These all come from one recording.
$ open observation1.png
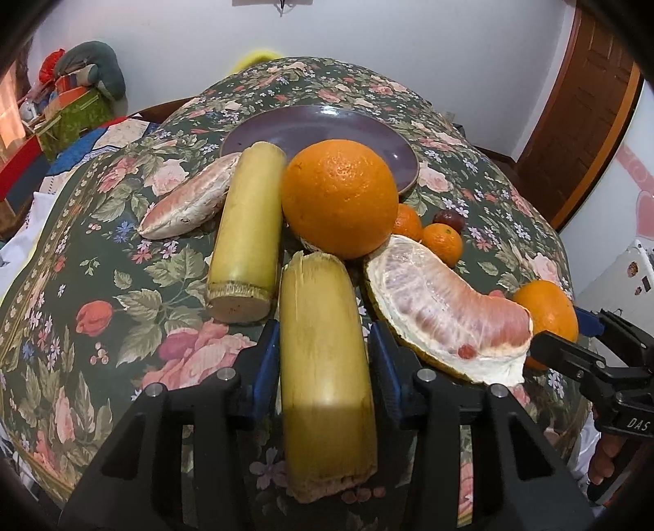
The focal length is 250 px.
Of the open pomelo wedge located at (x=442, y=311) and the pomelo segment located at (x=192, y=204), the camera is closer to the open pomelo wedge.
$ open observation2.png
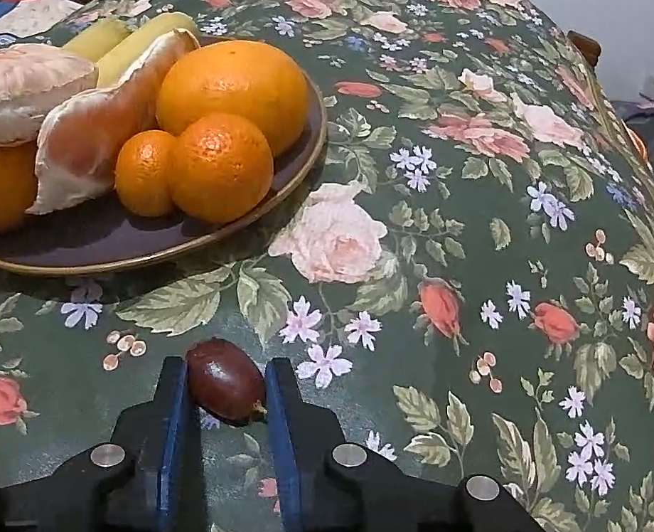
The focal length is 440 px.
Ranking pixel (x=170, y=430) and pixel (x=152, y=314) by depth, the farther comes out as pixel (x=152, y=314).
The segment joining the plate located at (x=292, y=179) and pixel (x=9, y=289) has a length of 11.8 cm.
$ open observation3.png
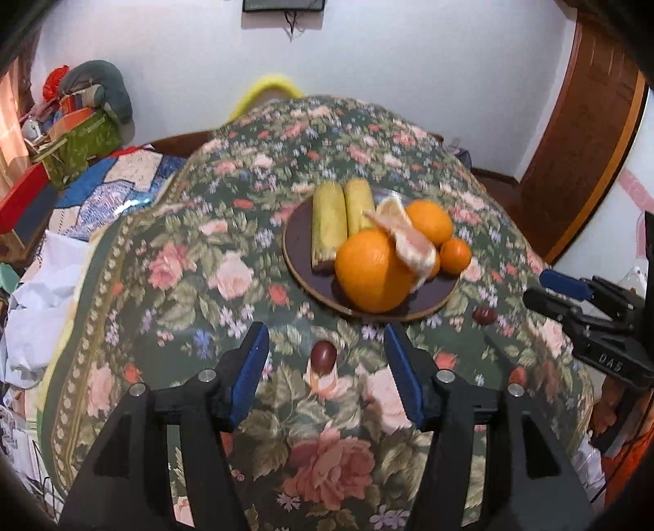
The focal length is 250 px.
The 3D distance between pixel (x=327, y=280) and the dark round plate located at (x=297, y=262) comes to 3.4 cm.
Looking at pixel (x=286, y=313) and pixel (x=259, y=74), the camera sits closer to pixel (x=286, y=313).
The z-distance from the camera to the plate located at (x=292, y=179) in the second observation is 16.3 cm.
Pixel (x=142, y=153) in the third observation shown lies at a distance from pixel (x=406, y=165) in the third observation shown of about 85.0 cm.
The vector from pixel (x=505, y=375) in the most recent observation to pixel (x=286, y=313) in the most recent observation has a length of 21.5 cm.
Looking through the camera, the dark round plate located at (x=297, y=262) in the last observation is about 23.6 cm away.
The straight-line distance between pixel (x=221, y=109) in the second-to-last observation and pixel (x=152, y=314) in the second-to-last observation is 7.8 cm.
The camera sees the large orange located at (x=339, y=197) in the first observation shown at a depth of 11.1 cm.
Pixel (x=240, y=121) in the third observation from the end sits 31.8 cm from the camera.
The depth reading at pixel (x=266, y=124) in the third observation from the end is 24.8 cm.
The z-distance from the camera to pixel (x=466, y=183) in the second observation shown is 19.5 cm.
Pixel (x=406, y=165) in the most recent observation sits 44.4 cm from the camera.
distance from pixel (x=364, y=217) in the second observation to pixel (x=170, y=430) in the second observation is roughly 11.2 cm
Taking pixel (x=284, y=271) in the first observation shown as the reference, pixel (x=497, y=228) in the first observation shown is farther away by 8.8 cm.
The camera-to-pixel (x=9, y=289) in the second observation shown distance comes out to 13.6 cm.
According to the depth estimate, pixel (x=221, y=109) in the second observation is 15.3 cm from the camera.
